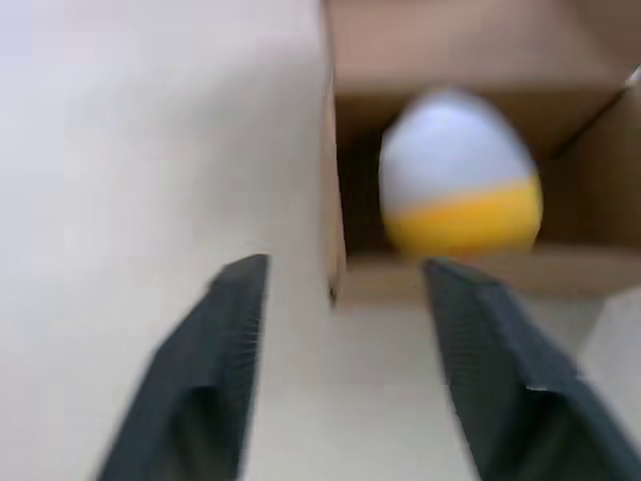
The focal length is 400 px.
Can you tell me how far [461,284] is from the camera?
78 millimetres

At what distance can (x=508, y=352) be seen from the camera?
0.061 metres

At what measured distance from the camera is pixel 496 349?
6.4 cm

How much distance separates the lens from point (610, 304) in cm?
20.4

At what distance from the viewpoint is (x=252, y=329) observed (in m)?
0.077

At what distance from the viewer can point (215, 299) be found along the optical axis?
73 millimetres
